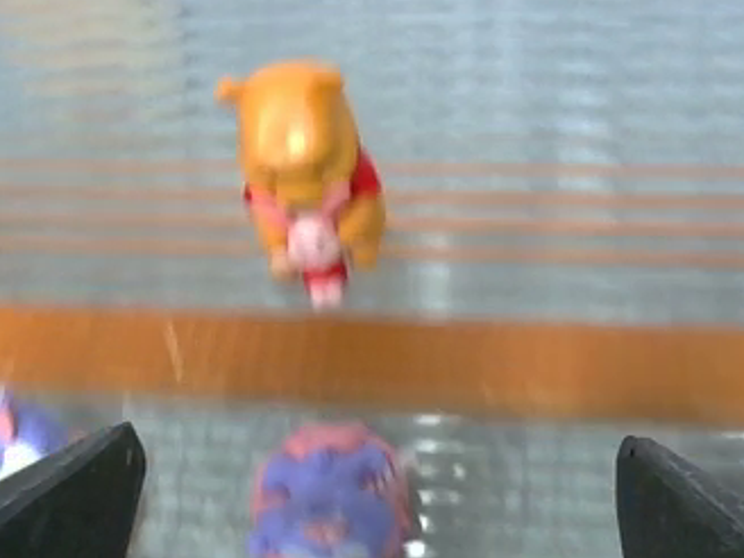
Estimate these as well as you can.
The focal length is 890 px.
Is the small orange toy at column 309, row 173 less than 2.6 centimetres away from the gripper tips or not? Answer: No.
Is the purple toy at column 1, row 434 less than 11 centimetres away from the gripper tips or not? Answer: No.
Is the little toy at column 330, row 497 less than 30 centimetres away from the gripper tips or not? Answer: Yes.
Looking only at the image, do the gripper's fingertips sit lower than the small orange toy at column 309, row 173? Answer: Yes.
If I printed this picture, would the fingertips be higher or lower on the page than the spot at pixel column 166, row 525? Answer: Higher.
